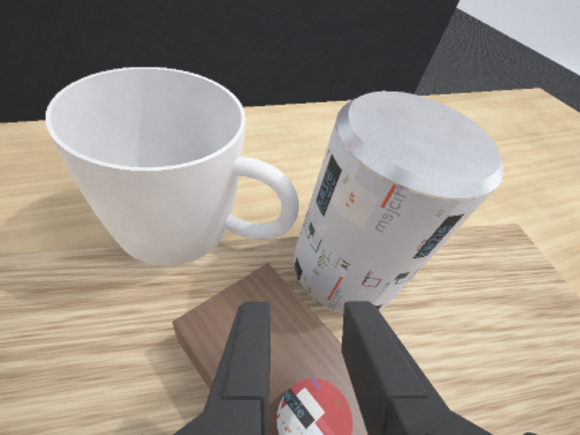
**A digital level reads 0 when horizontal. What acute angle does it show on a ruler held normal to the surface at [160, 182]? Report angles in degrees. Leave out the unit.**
1

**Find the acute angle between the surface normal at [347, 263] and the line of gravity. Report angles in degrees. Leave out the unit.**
90

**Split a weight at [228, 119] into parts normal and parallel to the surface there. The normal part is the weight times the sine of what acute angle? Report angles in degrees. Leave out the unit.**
2

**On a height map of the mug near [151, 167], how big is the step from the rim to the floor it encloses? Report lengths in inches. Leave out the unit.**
3.0

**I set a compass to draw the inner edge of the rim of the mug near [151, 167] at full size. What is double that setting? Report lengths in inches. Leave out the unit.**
3.5

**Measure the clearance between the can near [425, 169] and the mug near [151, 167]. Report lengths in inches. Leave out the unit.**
0.2

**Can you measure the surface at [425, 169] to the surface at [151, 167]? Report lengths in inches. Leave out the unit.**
4.3

